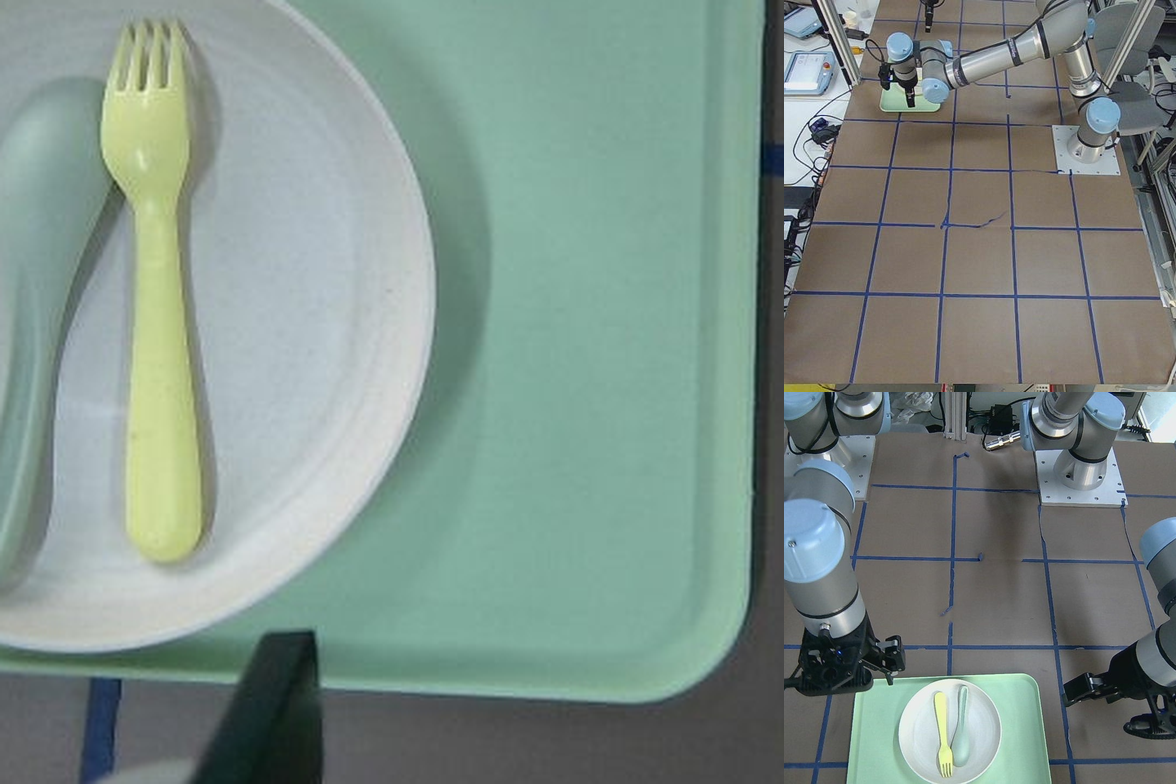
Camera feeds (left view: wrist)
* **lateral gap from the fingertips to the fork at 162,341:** Left 11.7 centimetres
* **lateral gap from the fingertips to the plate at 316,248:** Left 7.4 centimetres
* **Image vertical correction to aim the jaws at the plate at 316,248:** Up
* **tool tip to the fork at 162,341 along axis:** 15.7 centimetres
